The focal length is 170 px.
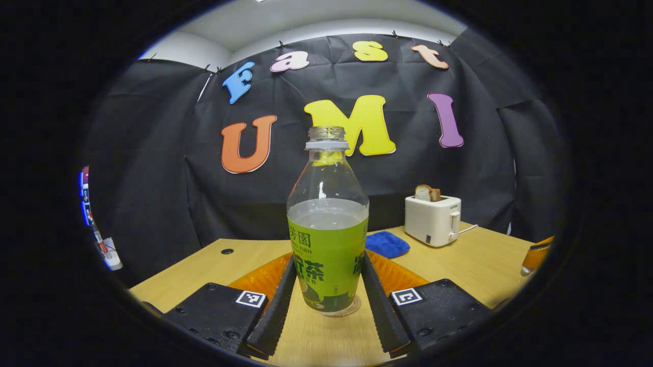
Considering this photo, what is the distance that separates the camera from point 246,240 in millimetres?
600

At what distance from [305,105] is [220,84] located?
2.242 ft

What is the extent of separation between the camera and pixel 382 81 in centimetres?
57.9

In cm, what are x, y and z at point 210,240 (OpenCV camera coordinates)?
(-58.4, 30.6, 63.0)

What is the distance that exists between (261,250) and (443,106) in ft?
3.469

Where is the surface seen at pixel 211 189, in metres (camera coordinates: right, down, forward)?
(-0.526, 0.012, 0.615)

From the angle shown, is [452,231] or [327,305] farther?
[452,231]

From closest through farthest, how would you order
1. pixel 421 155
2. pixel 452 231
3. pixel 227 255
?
pixel 452 231 < pixel 227 255 < pixel 421 155

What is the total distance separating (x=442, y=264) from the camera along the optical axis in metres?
0.279

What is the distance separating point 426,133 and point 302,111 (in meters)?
0.539

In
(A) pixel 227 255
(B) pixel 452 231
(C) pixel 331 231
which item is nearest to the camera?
(C) pixel 331 231

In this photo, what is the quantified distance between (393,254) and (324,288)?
35.5 cm

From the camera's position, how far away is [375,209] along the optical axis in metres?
0.573

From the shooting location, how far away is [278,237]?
24.29 inches

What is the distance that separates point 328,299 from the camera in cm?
10.3

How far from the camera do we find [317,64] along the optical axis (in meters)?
0.616

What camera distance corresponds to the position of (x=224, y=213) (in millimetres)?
618

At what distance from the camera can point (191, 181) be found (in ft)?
1.999

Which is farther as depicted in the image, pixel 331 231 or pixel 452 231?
pixel 452 231

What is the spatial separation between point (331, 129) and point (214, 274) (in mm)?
490

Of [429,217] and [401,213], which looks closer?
[429,217]

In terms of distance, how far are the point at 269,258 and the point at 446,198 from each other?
597 mm

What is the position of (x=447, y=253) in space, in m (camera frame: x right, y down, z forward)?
(0.334, 0.206, 0.323)
